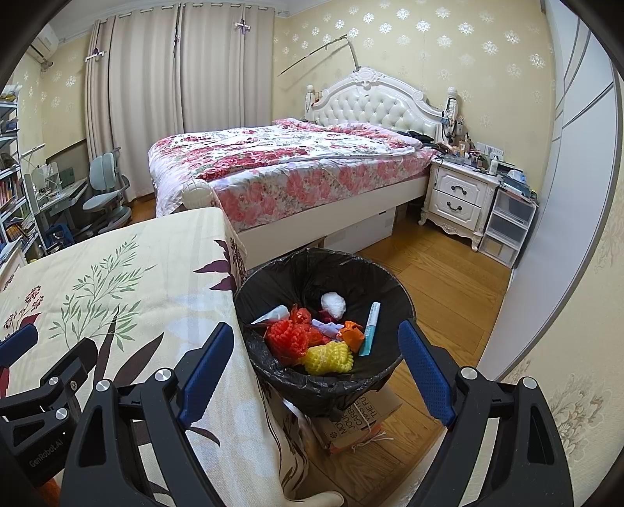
From where the camera stands, is pixel [366, 312] or pixel [400, 96] closer?
A: pixel [366, 312]
B: pixel [400, 96]
=> A: pixel [366, 312]
From where the camera stands, is pixel [432, 350] or pixel [496, 249] closer?
A: pixel [496, 249]
B: pixel [432, 350]
=> B: pixel [432, 350]
From where the camera stands, is pixel [300, 102] or pixel [238, 198] closer?
A: pixel [238, 198]
B: pixel [300, 102]
=> A: pixel [238, 198]
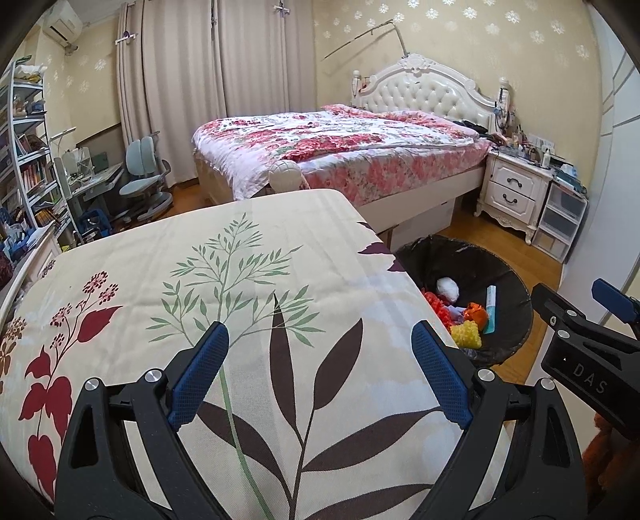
From where the camera stands, is pixel [292, 183] or pixel [269, 107] closer?
A: pixel [292, 183]
B: pixel [269, 107]
=> A: pixel [292, 183]
From where the camera stands, is pixel [280, 380] or pixel [462, 340] closer?
A: pixel [280, 380]
B: pixel [462, 340]
=> A: pixel [280, 380]
From where the camera stands, is pixel [383, 68] or pixel [207, 233] closer?
A: pixel [383, 68]
B: pixel [207, 233]
=> B: pixel [207, 233]
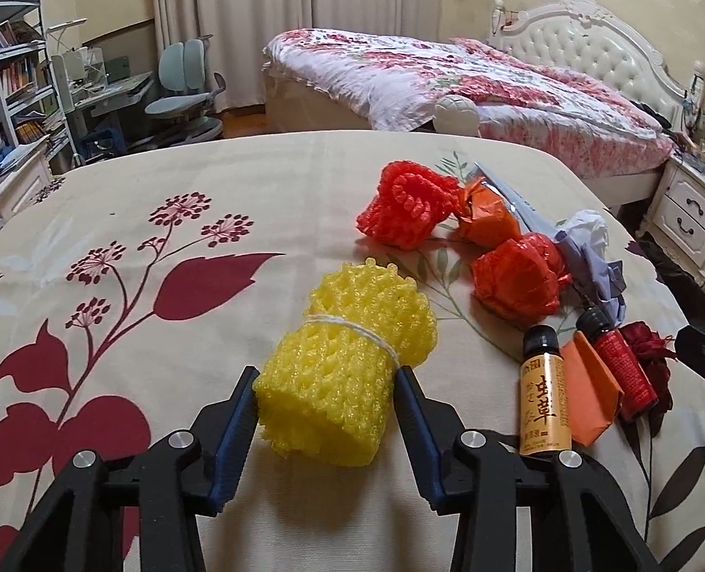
From where the camera stands, is pixel [135, 466] or pixel [379, 197] closer?
A: pixel [379, 197]
B: pixel [135, 466]
=> B: pixel [135, 466]
From where the camera stands, is pixel [95, 385] or pixel [387, 147] closer?
A: pixel [95, 385]
B: pixel [387, 147]
=> A: pixel [95, 385]
From where the camera stands, is pixel [578, 312] or pixel [547, 418] closer?
A: pixel [547, 418]
B: pixel [578, 312]
=> A: pixel [547, 418]
